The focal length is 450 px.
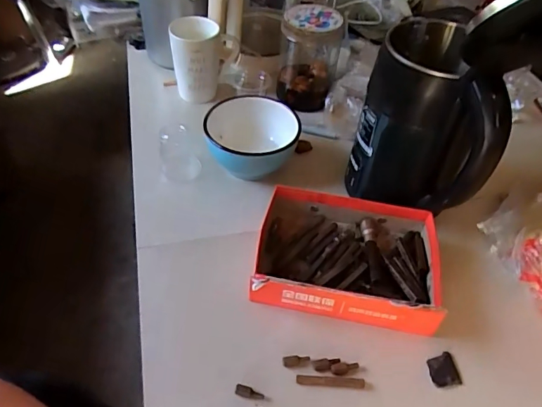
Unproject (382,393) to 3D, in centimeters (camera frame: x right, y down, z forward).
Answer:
(11.3, 19.3, 47.0)

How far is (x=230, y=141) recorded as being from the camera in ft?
2.303

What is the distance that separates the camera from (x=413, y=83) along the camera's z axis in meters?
0.503

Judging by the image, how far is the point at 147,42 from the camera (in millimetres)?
867

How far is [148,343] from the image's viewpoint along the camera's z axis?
52.1cm

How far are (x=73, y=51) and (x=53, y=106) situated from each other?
1.071ft

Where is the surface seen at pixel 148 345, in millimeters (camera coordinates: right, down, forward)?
(-141, 162, 518)

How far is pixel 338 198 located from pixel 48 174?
3.177 ft

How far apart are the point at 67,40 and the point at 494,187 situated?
1.583 m

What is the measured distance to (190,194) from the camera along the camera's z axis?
65.5 centimetres

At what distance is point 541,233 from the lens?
524 millimetres

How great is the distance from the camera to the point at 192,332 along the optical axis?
52.7 centimetres

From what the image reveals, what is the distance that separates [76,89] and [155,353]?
125.3 cm

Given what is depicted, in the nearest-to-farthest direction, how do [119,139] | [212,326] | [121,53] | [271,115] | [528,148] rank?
[212,326] → [271,115] → [528,148] → [119,139] → [121,53]

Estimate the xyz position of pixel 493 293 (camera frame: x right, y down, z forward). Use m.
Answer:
(0.263, 0.106, 0.548)

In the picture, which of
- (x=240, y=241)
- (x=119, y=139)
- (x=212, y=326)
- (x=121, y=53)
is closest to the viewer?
(x=212, y=326)

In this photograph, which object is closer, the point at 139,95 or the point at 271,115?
the point at 271,115

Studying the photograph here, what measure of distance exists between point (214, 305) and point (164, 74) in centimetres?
50.6

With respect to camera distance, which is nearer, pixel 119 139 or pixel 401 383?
pixel 401 383

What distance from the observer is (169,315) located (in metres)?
0.541

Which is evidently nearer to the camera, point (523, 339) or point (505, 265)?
point (523, 339)

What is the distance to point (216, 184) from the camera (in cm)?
66.2

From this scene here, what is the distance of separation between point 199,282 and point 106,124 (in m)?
1.037
